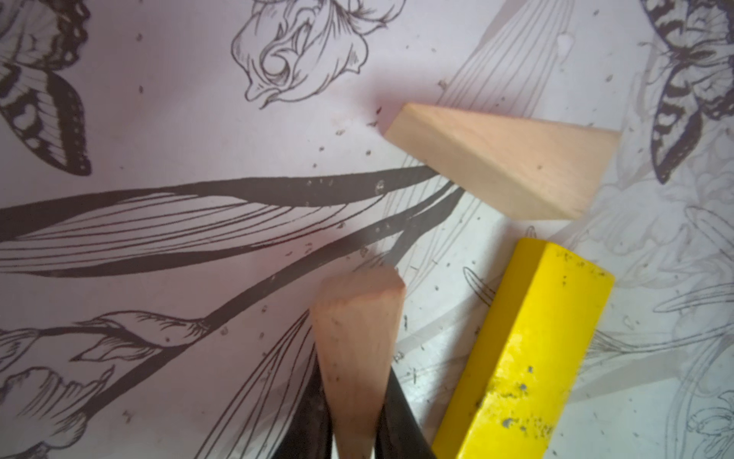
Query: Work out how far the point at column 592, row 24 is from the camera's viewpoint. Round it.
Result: 0.10 metres.
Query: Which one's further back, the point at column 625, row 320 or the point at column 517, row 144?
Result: The point at column 625, row 320.
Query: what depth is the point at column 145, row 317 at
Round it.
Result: 0.09 metres.
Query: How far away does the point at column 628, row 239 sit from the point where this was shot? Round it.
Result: 0.11 metres.
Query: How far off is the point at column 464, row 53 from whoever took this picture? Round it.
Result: 0.10 metres.
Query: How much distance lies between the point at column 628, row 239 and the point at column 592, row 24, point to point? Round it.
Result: 0.08 metres.
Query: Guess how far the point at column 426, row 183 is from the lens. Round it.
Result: 0.10 metres.
